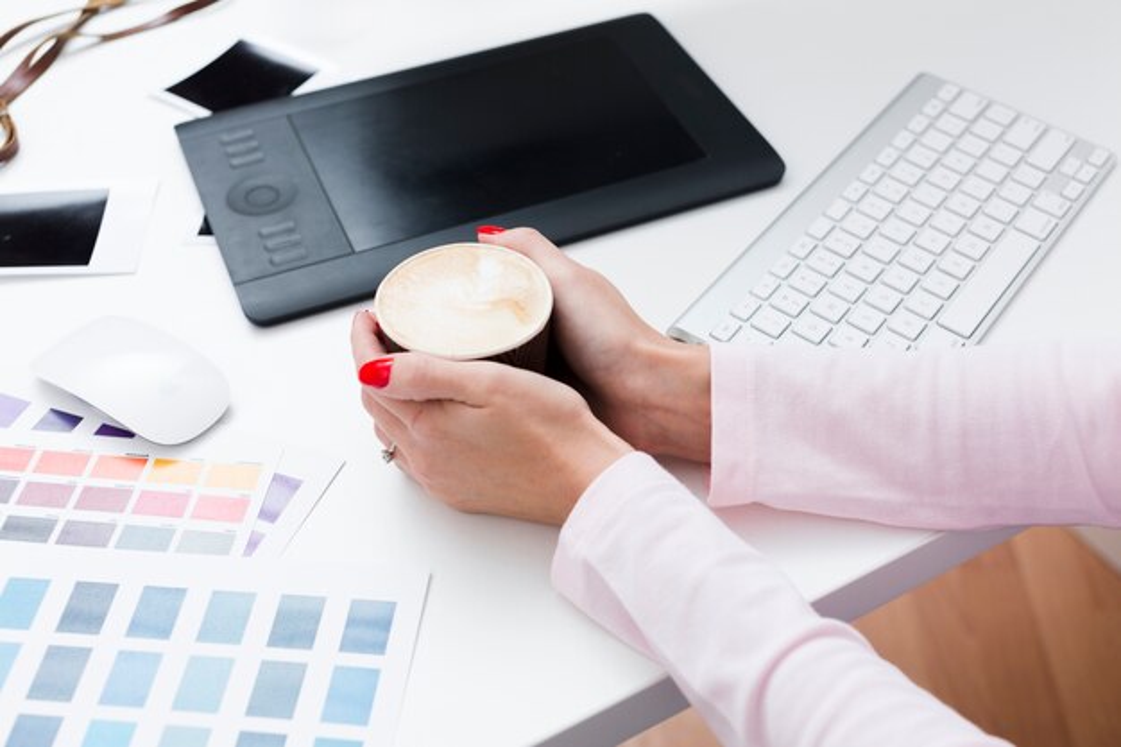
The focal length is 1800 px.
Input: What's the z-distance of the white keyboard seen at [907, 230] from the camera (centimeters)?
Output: Its depth is about 108.7 cm.
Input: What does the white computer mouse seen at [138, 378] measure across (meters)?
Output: About 0.056 m across.
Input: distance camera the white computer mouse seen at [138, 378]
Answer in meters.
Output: I'd estimate 1.008 m.
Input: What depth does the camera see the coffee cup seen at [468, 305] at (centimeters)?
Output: About 96.0 cm.
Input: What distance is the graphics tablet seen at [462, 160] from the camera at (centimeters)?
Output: Looks like 114.4 cm.
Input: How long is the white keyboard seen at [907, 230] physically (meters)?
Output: Approximately 0.267 m.
